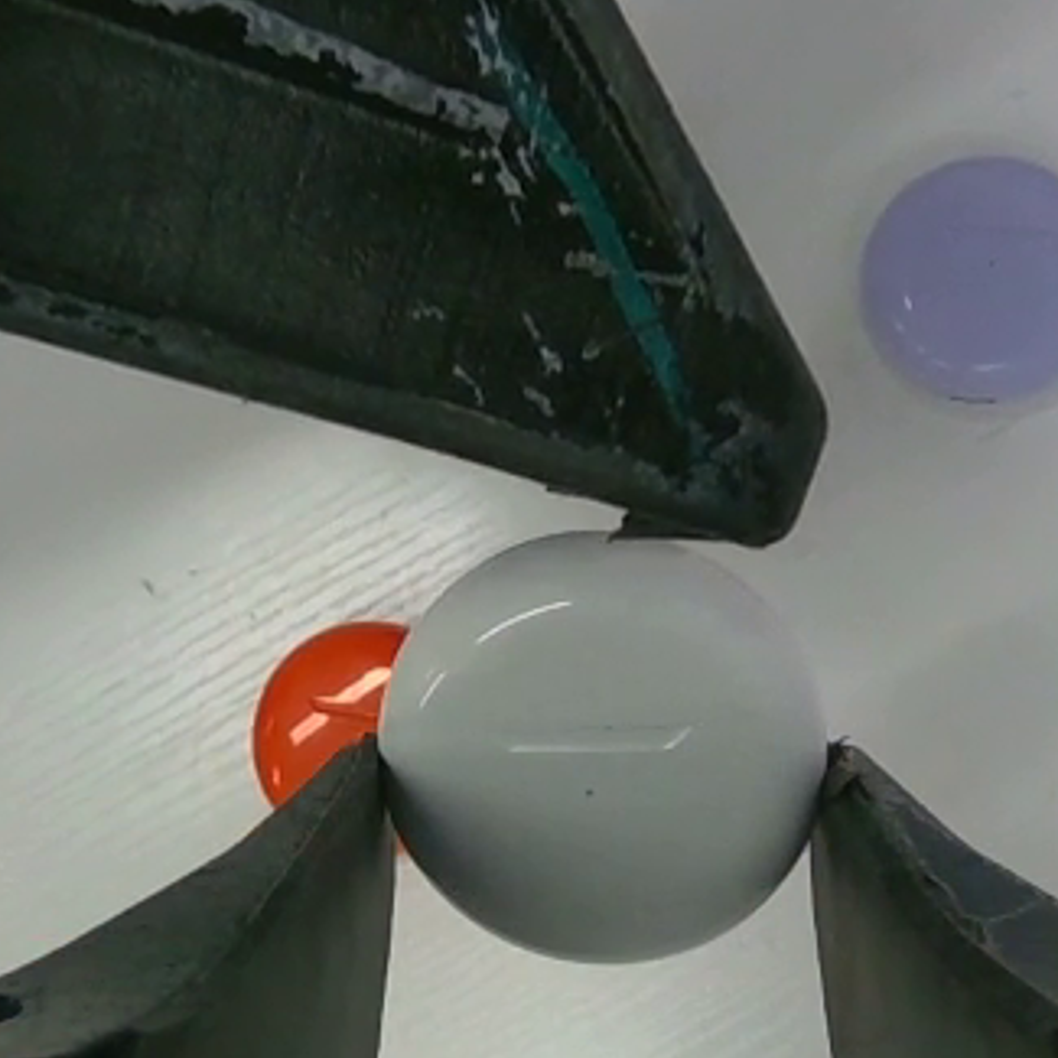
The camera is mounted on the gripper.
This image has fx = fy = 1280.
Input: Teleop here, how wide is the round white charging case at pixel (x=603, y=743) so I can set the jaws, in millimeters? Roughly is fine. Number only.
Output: 47
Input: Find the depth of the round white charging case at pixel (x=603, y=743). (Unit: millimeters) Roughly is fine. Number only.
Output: 129
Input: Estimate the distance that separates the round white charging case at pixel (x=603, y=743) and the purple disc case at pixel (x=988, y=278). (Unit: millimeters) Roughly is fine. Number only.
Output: 162
